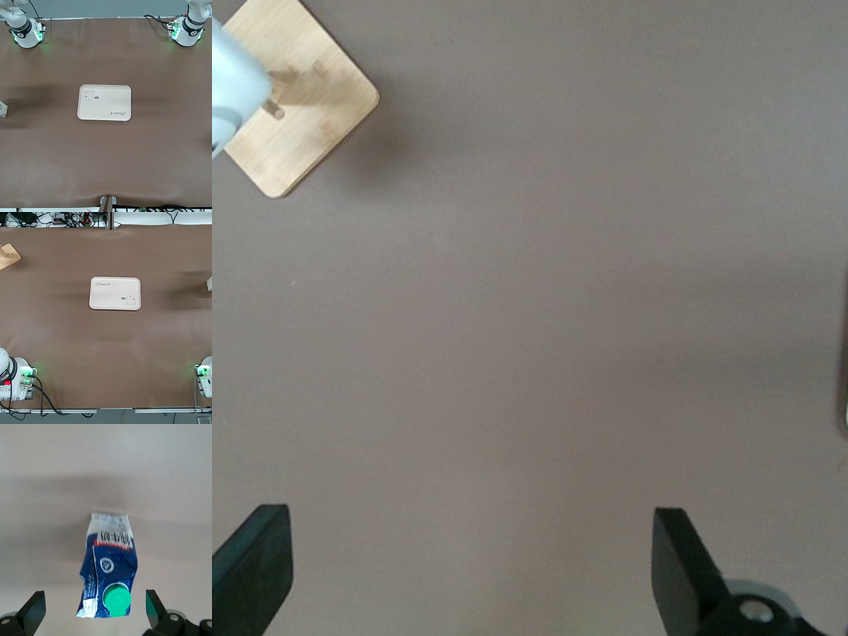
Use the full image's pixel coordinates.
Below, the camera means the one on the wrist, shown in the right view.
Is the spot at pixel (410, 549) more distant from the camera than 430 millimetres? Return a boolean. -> True
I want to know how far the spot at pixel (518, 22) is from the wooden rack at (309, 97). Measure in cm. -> ~22.5 centimetres
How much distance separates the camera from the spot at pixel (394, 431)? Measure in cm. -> ~68.1 centimetres
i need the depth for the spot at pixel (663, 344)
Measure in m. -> ~0.658 metres
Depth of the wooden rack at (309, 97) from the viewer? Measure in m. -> ~0.614 metres
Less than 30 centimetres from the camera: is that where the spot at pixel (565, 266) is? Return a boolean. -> False
